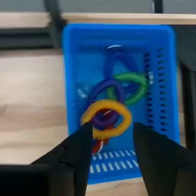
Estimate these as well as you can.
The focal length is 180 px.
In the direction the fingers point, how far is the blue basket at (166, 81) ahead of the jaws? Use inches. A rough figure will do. 4
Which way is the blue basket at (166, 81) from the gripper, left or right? right
